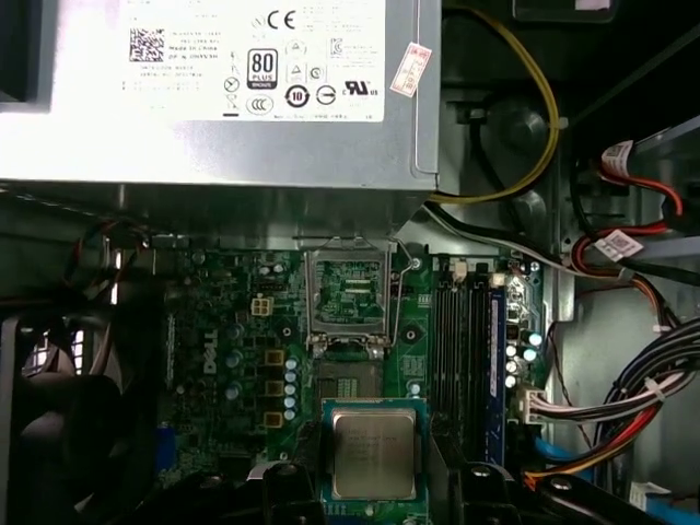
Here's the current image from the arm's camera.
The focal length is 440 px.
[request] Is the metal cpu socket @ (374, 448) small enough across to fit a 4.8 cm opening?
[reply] Yes.
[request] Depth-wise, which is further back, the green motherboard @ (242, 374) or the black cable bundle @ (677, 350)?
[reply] I'd go with the green motherboard.
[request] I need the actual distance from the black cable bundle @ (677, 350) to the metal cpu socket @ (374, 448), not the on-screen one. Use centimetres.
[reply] That's roughly 16.2 cm.
